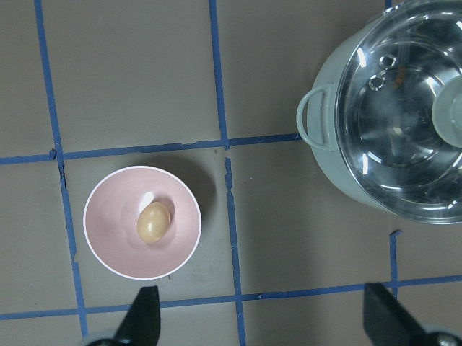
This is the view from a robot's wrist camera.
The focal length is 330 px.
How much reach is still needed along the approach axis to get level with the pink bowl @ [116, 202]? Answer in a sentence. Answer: The approach-axis offset between the TCP and the pink bowl @ [116, 202] is 312 millimeters.
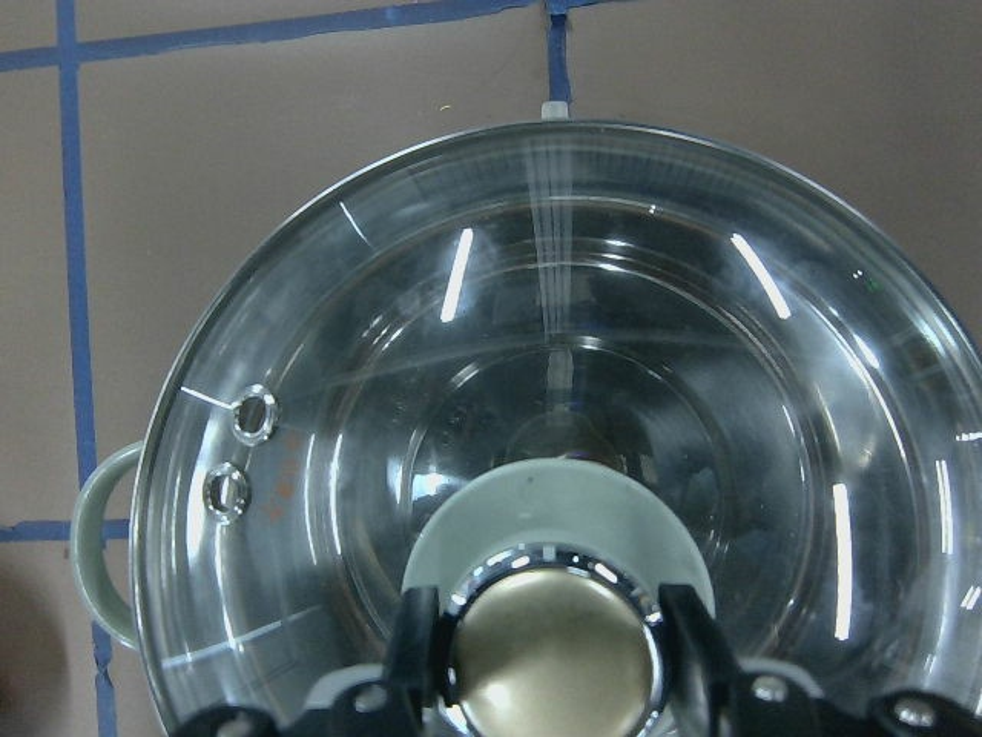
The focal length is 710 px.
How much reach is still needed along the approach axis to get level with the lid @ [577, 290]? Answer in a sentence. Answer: The approach-axis offset between the TCP and the lid @ [577, 290] is 97 millimeters.
